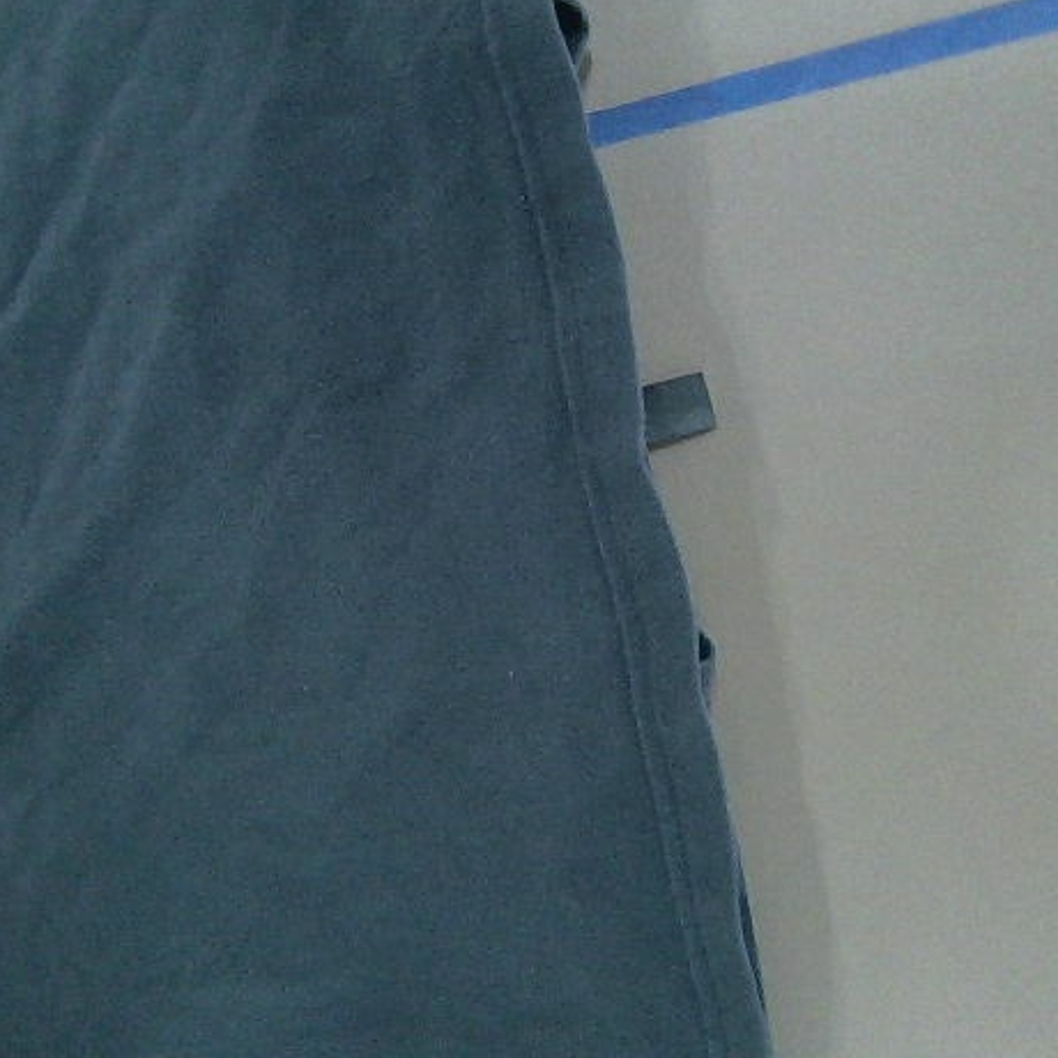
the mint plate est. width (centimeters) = mint plate not found
